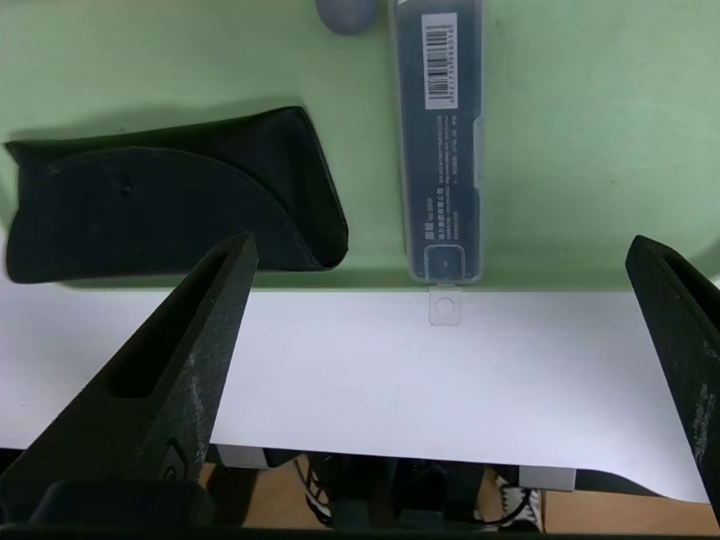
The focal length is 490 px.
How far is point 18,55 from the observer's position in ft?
0.812

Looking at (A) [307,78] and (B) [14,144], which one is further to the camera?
(B) [14,144]

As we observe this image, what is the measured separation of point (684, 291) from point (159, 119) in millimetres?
234

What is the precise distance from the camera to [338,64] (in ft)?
0.702

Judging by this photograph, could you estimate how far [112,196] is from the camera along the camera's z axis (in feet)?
0.755

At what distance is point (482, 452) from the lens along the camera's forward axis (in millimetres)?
308

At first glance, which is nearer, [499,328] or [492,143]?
[492,143]

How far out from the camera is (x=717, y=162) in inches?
7.64

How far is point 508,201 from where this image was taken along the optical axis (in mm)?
223

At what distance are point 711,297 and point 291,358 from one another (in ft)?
0.790

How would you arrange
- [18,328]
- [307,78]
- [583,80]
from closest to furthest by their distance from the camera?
[583,80] → [307,78] → [18,328]

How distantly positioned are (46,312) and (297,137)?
223mm

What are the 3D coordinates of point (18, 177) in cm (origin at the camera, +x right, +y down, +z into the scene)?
(-18.5, -5.0, 28.0)

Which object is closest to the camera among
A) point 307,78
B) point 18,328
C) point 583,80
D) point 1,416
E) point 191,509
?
point 191,509

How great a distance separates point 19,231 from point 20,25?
97 millimetres

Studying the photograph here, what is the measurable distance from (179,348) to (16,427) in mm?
404

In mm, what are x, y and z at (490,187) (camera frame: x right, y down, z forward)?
(60, -38, 221)

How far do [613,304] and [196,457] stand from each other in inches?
8.44

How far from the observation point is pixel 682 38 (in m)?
0.179

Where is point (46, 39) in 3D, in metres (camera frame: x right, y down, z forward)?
(-0.146, -0.108, 0.240)

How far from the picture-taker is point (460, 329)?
10.39 inches

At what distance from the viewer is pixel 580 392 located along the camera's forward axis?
0.267m

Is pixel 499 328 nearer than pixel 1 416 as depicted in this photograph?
Yes
